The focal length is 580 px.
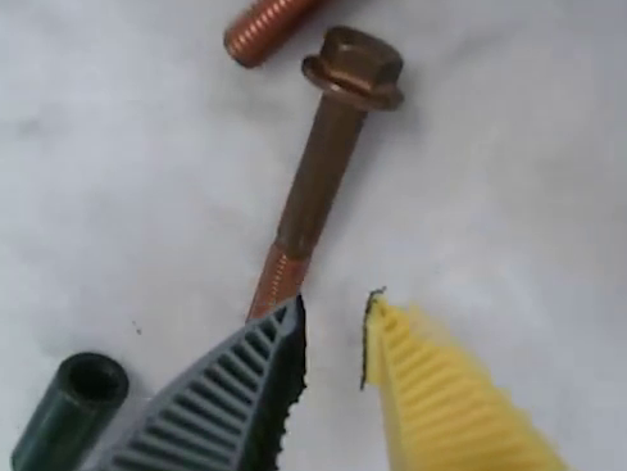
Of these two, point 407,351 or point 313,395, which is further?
point 313,395

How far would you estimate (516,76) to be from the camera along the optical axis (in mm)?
122

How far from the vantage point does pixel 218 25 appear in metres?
0.122

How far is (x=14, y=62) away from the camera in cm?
13.0

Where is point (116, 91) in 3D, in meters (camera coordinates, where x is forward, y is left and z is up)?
(0.130, 0.043, 0.032)

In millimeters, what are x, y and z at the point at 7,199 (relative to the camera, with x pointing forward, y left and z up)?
(145, 73, 9)

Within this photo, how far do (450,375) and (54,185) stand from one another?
0.101m

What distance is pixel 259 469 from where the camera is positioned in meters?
0.092

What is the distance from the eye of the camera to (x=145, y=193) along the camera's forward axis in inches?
5.52

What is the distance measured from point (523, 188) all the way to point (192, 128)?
7.7 cm

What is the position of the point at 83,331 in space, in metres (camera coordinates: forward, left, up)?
(0.160, 0.061, -0.026)

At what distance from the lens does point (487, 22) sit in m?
0.117

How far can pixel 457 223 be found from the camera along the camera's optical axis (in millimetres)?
137

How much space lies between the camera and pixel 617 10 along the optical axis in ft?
0.378

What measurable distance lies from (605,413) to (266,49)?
0.432 feet

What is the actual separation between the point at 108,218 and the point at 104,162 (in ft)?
0.048

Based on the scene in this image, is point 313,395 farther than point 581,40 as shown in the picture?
Yes

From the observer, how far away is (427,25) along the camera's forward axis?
119 mm

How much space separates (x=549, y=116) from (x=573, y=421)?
0.088 metres

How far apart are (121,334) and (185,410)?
2.63 inches
